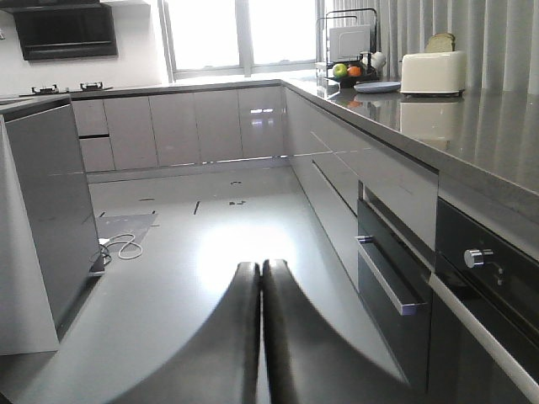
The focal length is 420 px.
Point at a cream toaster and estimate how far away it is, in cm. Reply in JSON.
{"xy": [432, 71], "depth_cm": 152.2}
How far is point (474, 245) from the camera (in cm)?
72.1
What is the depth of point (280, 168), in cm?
384.6
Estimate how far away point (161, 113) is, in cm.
376.4
